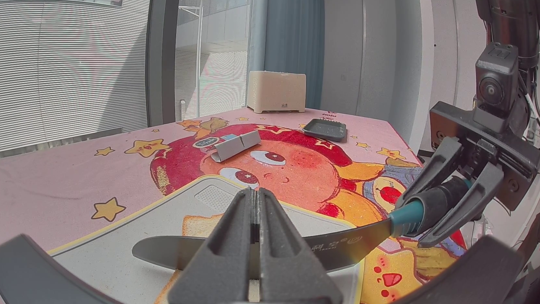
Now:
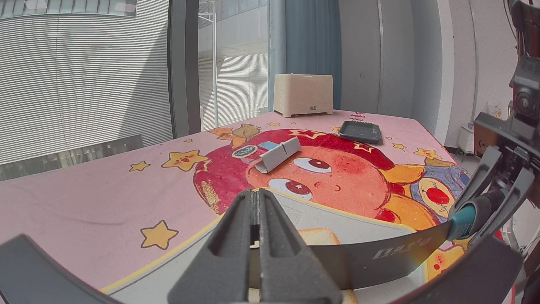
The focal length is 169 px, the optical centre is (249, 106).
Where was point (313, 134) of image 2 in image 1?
[278, 129]
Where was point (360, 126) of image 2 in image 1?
[328, 124]
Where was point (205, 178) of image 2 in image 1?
[162, 164]
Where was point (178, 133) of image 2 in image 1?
[153, 125]
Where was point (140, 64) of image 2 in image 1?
[123, 56]
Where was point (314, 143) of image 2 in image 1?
[276, 138]
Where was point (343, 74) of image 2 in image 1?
[324, 76]
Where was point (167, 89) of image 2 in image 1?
[144, 81]
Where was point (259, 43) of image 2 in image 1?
[240, 40]
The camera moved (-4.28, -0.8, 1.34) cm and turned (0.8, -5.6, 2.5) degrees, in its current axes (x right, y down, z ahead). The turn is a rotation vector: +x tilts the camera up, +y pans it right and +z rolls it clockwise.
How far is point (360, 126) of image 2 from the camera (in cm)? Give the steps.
Match in image 1: (328, 124)
Lens distortion: too large to triangulate
Depth ≈ 46.3 cm
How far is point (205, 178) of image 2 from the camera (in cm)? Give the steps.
Match in image 1: (162, 164)
Lens distortion: too large to triangulate
Depth ≈ 23.3 cm
